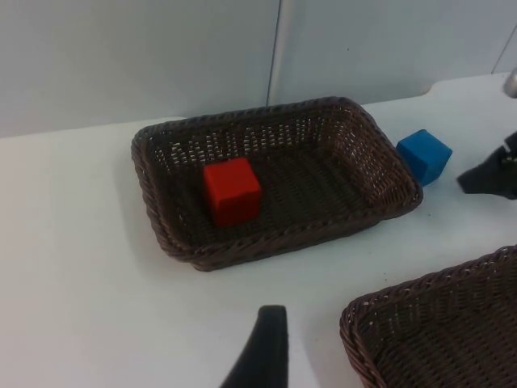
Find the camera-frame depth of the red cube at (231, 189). roughly 20 inches
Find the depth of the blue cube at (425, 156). roughly 24 inches
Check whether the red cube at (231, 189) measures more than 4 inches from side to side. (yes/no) no
